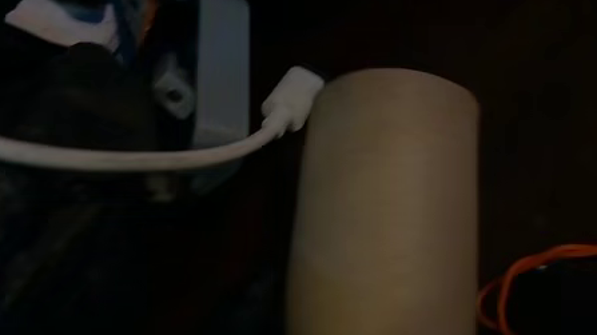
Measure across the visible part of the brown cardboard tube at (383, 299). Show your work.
True span ~ 3.2 cm
Opposite edges: (287, 299), (475, 300)
Span in the image = sqrt((475 - 287)**2 + (300 - 299)**2) = 188 px
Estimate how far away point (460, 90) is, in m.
0.102
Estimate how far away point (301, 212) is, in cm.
9.8
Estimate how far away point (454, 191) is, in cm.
9.4
